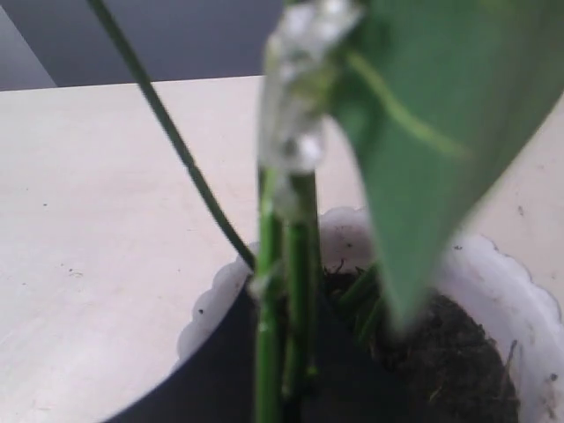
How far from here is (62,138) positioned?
37.3 centimetres

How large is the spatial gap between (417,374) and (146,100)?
31.7 centimetres

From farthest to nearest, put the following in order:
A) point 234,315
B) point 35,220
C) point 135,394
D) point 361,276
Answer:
point 35,220
point 135,394
point 361,276
point 234,315

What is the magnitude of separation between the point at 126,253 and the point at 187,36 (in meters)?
0.571

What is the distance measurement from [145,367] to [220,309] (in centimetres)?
9.9

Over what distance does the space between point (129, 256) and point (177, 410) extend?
228mm

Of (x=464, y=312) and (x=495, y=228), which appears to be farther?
(x=495, y=228)

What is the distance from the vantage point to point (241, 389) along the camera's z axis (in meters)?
0.067

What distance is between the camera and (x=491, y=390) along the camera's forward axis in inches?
5.30

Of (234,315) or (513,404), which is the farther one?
(513,404)

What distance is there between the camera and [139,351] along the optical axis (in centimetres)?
23.0

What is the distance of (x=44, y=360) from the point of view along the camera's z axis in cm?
24.0

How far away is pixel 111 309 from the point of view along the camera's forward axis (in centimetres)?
25.1

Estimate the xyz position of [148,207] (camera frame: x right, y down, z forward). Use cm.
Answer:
(-9.1, 0.9, 29.8)

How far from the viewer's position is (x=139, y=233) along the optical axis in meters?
0.284

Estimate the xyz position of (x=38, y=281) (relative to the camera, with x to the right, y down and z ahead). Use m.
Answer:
(-0.153, 0.056, 0.277)

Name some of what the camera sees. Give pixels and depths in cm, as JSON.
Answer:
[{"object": "soil", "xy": [458, 353], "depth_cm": 14.5}]

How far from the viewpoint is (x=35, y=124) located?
1.304 ft
